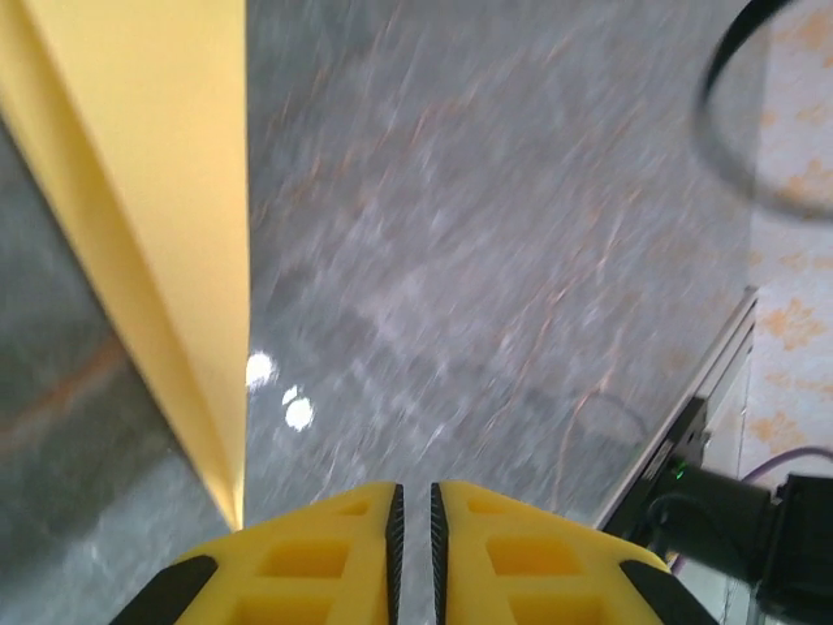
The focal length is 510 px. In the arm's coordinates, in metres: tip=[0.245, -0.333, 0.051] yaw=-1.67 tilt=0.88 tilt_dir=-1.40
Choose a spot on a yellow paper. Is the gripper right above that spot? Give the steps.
Yellow paper: pixel (122, 94)
Spot straight below the gripper: (283, 435)
Gap right in the picture ≈ -0.025 m
Gap up in the picture ≈ 0.072 m
Picture right, in the arm's axes = (cos(yaw), sin(yaw)) = (cos(-1.67), sin(-1.67)) = (-0.099, -0.995)
Picture up, in the arm's axes = (-sin(yaw), cos(yaw)) = (0.995, -0.099)
Move = gap right * picture right + gap up * picture up = -0.025 * (-0.099, -0.995) + 0.072 * (0.995, -0.099) = (0.074, 0.018) m
Goal = tip + move = (0.245, -0.333) + (0.074, 0.018) = (0.319, -0.315) m
Length of the move = sqrt(0.074^2 + 0.018^2) = 0.076 m
Lined up (within 0.02 m)? 0.076 >= 0.02, so no
